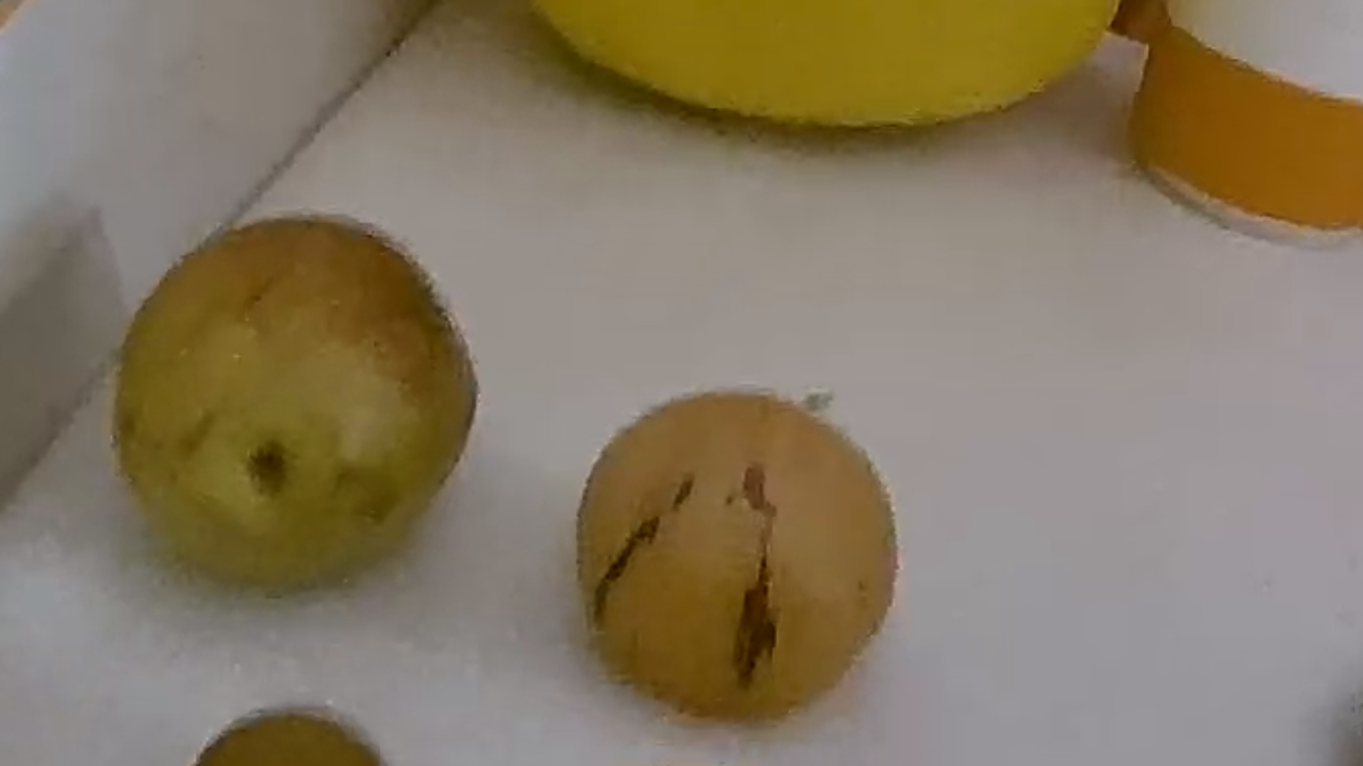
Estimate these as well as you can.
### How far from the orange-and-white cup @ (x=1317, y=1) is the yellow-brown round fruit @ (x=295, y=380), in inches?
around 11.0 inches

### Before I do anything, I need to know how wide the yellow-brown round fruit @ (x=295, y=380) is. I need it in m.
around 0.050 metres

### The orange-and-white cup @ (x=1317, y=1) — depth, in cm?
around 33.0 centimetres

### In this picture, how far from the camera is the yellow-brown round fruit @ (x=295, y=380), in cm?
around 19.3 centimetres

